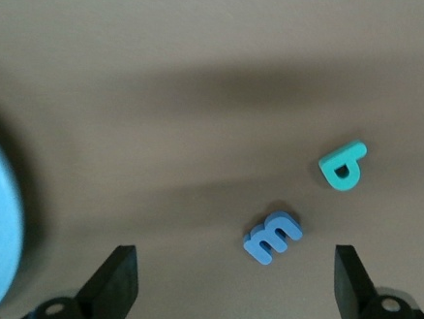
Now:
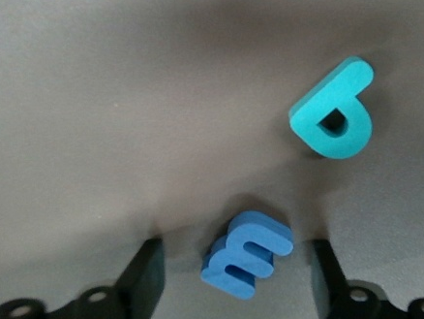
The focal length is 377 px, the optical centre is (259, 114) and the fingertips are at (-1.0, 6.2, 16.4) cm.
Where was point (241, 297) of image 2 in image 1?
[263, 263]
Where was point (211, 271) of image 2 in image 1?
[251, 242]
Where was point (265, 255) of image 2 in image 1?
[285, 238]
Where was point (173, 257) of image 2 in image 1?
[227, 232]
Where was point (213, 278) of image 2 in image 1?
[251, 248]
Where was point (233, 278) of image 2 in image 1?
[262, 250]
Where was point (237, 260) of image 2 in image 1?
[268, 238]
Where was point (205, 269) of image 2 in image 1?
[248, 241]
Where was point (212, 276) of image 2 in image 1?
[250, 246]
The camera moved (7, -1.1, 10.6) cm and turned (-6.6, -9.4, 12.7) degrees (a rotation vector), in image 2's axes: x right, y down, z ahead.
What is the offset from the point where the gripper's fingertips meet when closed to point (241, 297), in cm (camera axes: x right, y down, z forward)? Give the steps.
Match in image 1: (263, 263)
Lens distortion: small
Without the rotation = (263, 263) rotated by (6.6, 9.4, -12.7) degrees = (351, 206)
Parallax in x = 351 - 241 = 110 px
Pixels from centre = 351 - 259 = 92 px
Depth = (focal length * move right - pixels from centre * move ahead) / parallax = (377 * 7 - 92 * 10.6) / 110 = (2639 - 975.2) / 110 = 1663.8 / 110 = 15.1 cm
Right of the camera = (x - centre x) * depth / focal length = (241 - 259) * 15.1 / 377 = -0.7 cm
Down from the camera = (y - centre y) * depth / focal length = (297 - 114) * 15.1 / 377 = 7.3 cm
Offset = (right, down, depth) - fingertips = (-0.7, 7.3, 15.1) - (-1.0, 6.2, 16.4) = (0.3, 1.1, -1.3) cm
Between the fingers? maybe
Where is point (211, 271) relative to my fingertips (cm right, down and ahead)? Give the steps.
Match in image 1: (251, 242)
Lens distortion: small
Without the rotation = (251, 242) rotated by (6.6, 9.4, -12.7) degrees = (335, 189)
Parallax in x = 335 - 211 = 124 px
Pixels from centre = 335 - 259 = 76 px
Depth = (focal length * move right - pixels from centre * move ahead) / parallax = (377 * 7 - 76 * 10.6) / 124 = (2639 - 805.6) / 124 = 1833.4 / 124 = 14.8 cm
Right of the camera = (x - centre x) * depth / focal length = (211 - 259) * 14.8 / 377 = -1.9 cm
Down from the camera = (y - centre y) * depth / focal length = (271 - 114) * 14.8 / 377 = 6.2 cm
Offset = (right, down, depth) - fingertips = (-1.9, 6.2, 14.8) - (-1.0, 6.2, 16.4) = (-0.9, 0.0, -1.6) cm
Between the fingers? yes
